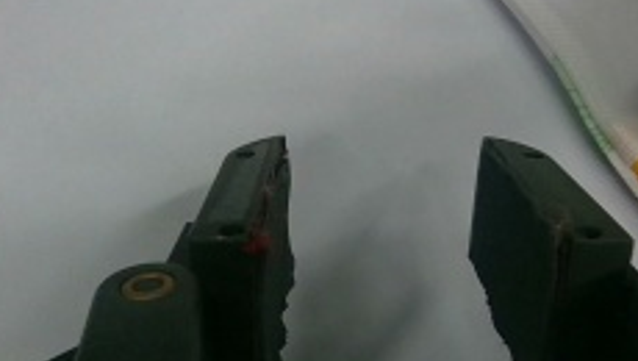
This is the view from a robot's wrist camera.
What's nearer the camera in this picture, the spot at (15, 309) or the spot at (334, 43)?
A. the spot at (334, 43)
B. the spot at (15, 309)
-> B. the spot at (15, 309)
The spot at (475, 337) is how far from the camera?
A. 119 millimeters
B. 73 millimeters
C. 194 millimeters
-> A. 119 millimeters
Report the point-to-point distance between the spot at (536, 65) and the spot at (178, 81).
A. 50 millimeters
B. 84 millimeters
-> B. 84 millimeters
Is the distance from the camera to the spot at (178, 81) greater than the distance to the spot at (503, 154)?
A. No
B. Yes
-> B. Yes
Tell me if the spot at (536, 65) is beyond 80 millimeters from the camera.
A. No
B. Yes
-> B. Yes
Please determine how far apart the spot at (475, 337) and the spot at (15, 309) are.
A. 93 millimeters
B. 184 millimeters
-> A. 93 millimeters
